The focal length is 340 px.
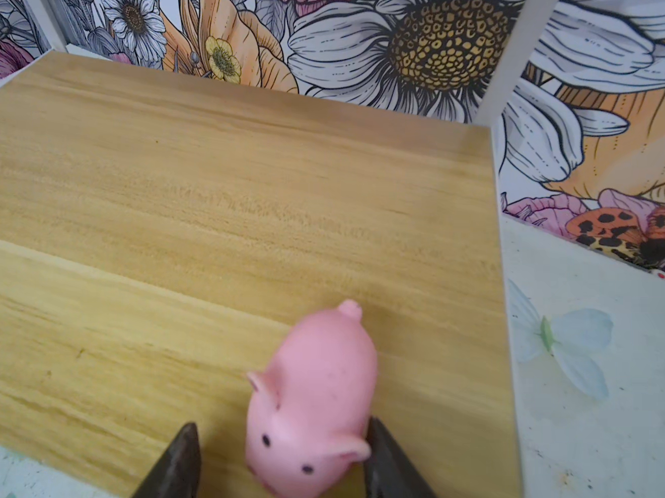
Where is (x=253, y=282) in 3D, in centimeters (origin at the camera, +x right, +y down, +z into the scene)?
(-3.2, 1.3, 13.0)

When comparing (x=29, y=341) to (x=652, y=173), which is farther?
(x=652, y=173)

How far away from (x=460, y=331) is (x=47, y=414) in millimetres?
140

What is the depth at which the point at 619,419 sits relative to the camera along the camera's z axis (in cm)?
29.4

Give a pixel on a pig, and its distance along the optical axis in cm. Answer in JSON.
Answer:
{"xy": [313, 398], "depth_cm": 8.5}

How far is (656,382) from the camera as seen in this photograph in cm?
31.5

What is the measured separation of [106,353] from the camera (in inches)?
4.24

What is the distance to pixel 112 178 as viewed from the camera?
152mm

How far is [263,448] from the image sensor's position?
3.23 inches

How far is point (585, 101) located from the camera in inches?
12.78

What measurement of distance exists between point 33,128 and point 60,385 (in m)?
0.145

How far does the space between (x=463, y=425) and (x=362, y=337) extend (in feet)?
0.143

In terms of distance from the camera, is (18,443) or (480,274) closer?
(18,443)

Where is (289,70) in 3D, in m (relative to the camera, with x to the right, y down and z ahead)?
(-0.057, -0.210, 0.422)

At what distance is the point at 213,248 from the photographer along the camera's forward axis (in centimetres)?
13.7

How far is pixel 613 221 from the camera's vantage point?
0.386 metres

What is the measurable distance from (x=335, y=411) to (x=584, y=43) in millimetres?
344

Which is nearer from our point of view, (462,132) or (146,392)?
(146,392)
